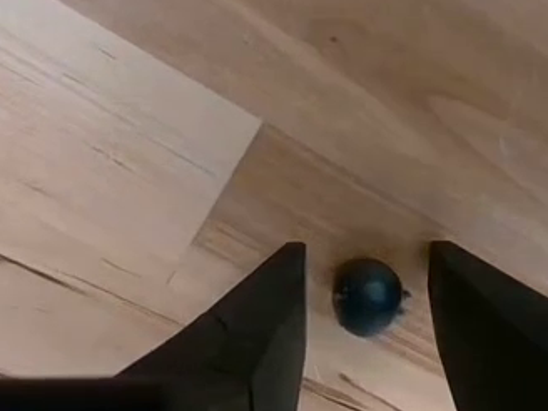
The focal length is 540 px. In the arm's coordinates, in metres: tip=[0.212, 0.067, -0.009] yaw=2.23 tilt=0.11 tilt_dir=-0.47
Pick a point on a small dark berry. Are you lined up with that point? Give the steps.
Small dark berry: pixel (366, 296)
Spot straight below the gripper: (374, 258)
Offset right in the picture ≈ -0.001 m
Offset up in the picture ≈ -0.007 m
Picture right, in the arm's axes = (cos(yaw), sin(yaw)) = (cos(2.23), sin(2.23)) = (-0.612, 0.790)
Picture up, in the arm's axes = (-sin(yaw), cos(yaw)) = (-0.790, -0.612)
Move = offset right × picture right + offset up × picture up = -0.001 × (-0.612, 0.790) + (-0.007) × (-0.790, -0.612) = (0.006, 0.003) m
New position = tip + move = (0.212, 0.067) + (0.006, 0.003) = (0.218, 0.070) m
Length of the move = √(0.006² + 0.003²) = 0.007 m
Lined up (within 0.02 m)? 0.007 < 0.02, so yes
